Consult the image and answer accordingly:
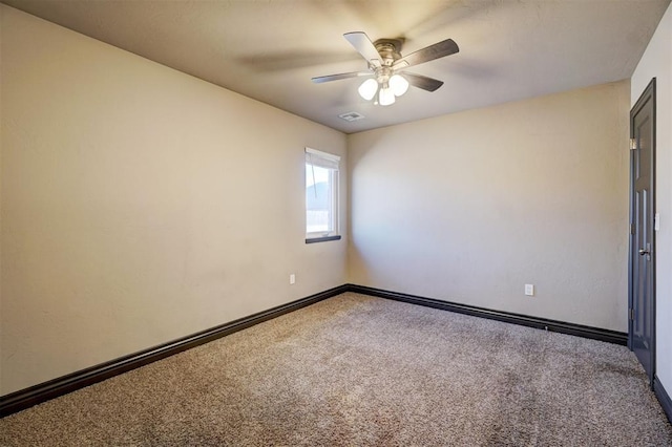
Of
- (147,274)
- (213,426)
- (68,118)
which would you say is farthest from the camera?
(147,274)

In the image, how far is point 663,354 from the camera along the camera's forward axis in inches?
76.7

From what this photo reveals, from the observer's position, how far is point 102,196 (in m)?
2.29

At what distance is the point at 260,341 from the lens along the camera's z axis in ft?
9.74

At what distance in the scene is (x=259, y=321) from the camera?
11.3ft

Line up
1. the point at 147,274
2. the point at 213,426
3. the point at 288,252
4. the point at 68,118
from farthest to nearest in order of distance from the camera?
the point at 288,252 → the point at 147,274 → the point at 68,118 → the point at 213,426

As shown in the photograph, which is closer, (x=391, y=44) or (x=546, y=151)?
(x=391, y=44)

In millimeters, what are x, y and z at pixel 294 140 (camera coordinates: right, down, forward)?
(-511, -1029, 3916)

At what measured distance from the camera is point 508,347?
282 cm

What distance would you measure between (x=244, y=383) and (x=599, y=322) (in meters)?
3.22

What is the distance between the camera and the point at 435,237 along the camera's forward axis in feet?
13.1

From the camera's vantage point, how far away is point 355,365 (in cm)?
249

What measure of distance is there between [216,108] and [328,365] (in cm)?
253

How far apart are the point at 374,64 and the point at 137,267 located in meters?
2.34

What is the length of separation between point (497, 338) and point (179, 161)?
11.0 feet

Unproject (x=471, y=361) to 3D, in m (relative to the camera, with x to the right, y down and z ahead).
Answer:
(1.09, 1.11, 2.56)

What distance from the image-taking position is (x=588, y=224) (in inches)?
119

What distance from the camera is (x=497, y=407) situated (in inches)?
76.2

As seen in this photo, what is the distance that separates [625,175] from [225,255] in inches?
149

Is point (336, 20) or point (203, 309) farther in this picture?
point (203, 309)

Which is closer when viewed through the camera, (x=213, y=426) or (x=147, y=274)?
(x=213, y=426)

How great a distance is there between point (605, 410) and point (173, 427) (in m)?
2.52

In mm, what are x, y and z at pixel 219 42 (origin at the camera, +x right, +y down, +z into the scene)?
(-834, -1302, 2283)
